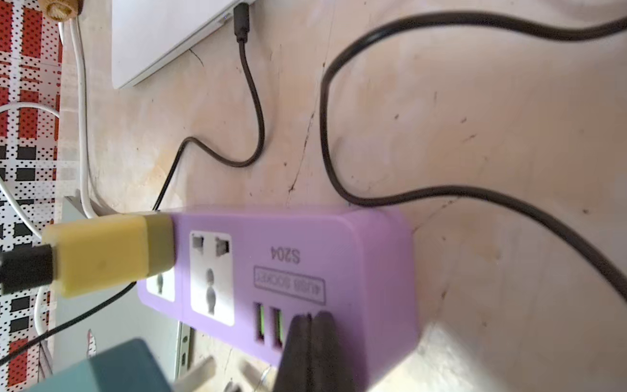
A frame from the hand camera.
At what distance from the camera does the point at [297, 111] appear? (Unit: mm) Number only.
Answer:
146
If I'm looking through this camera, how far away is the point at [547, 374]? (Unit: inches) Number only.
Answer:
3.7
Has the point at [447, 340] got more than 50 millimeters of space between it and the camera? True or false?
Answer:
True.
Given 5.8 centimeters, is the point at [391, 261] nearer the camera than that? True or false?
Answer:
False.
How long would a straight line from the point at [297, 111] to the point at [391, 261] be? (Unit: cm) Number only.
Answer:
7.7
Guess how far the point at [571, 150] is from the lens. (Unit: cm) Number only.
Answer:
8.4
